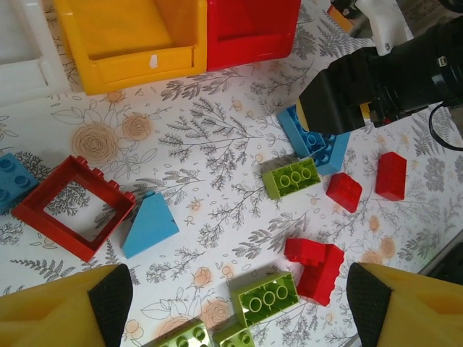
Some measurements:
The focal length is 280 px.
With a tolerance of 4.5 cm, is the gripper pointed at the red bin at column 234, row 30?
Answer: No.
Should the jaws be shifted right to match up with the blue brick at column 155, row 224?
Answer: No.
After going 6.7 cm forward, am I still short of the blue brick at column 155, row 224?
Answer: Yes.
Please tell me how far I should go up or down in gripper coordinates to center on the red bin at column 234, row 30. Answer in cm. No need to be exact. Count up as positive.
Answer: 8
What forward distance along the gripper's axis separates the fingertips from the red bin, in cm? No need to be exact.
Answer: 33
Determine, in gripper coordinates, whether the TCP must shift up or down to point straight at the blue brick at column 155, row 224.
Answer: down
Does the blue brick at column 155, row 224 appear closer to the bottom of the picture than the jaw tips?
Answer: No.
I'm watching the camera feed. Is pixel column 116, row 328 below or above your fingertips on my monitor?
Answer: Below.
